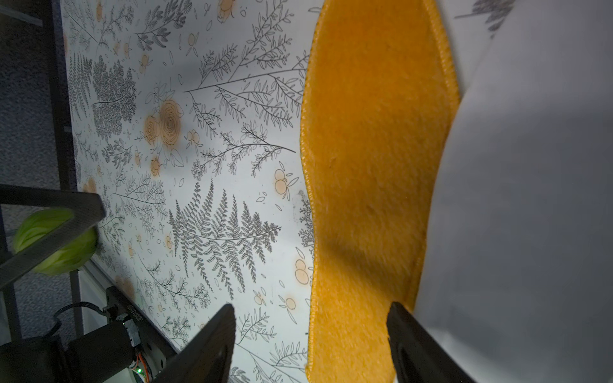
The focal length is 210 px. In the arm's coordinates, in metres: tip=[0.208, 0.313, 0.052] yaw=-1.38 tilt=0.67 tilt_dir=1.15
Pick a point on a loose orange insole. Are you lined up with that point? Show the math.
Loose orange insole: pixel (375, 149)
Where the gripper would land if lowered vertically: (342, 282)
Offset right in the picture ≈ 0.015 m
Offset up in the picture ≈ 0.069 m
Picture right, in the arm's axes = (cos(yaw), sin(yaw)) = (cos(-1.38), sin(-1.38)) = (0.190, -0.982)
Picture up, in the arm's axes = (-sin(yaw), cos(yaw)) = (0.982, 0.190)
Move = offset right * picture right + offset up * picture up = 0.015 * (0.190, -0.982) + 0.069 * (0.982, 0.190) = (0.071, -0.002) m
New position = tip + move = (0.208, 0.313) + (0.071, -0.002) = (0.279, 0.311) m
Length of the move = sqrt(0.071^2 + (-0.002)^2) = 0.071 m
Lined up (within 0.02 m)? 0.071 >= 0.02, so no
